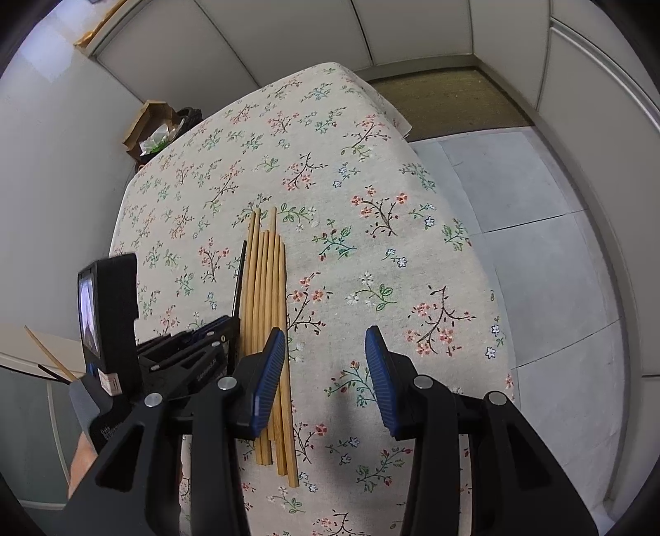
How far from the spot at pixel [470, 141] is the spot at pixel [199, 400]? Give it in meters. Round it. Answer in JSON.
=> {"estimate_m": 0.78}
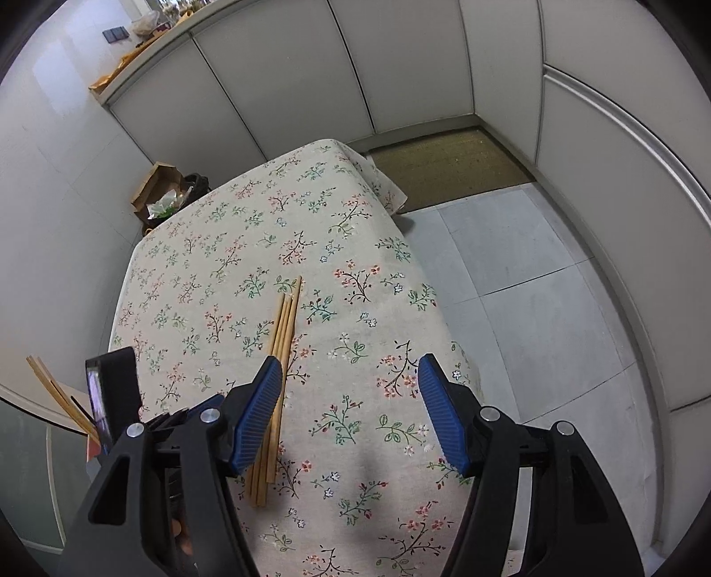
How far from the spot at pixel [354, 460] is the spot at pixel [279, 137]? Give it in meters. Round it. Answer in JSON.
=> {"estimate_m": 0.96}
